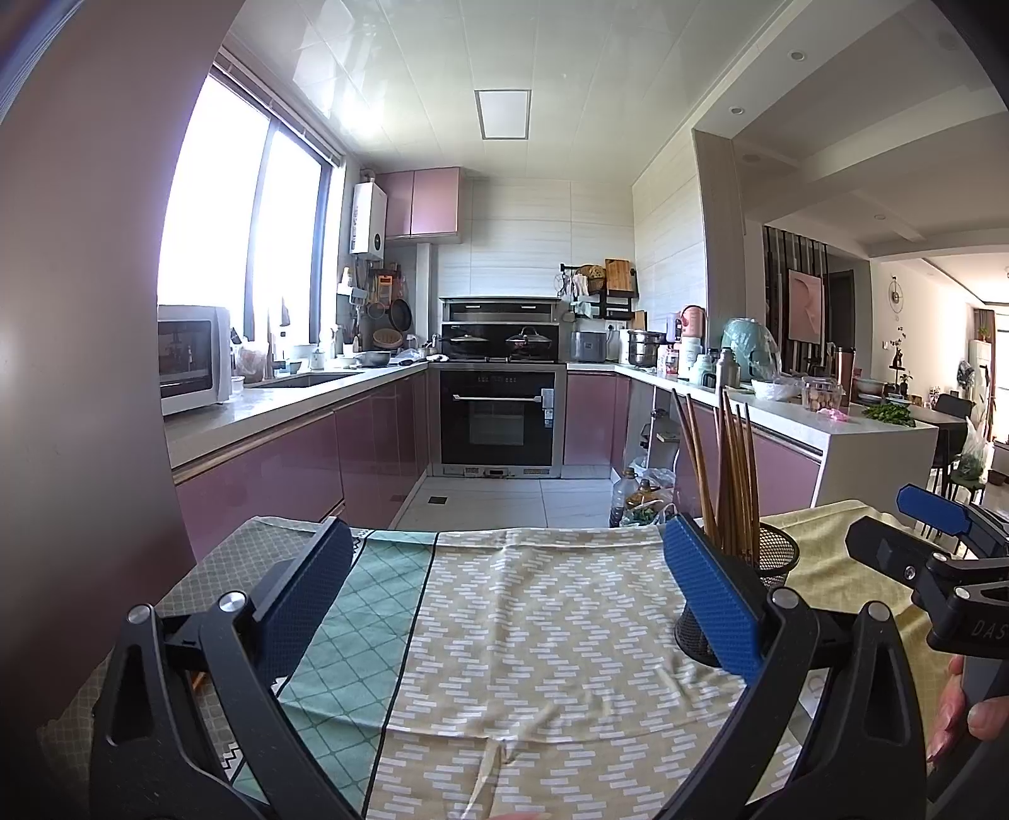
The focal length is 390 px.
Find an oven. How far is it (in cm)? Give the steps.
Pixel: (495, 414)
Edge pixels: (432, 417), (563, 420)
Span in pixels = sqrt((563 - 432)**2 + (420 - 417)**2) = 131 px
Real span ~ 87.3 cm
Distance from the camera = focal length * real span / span in pixels = 390 * 87.3 / 131 = 259.9 cm
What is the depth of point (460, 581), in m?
0.365
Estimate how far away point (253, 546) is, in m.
0.370
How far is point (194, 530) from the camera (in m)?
0.493
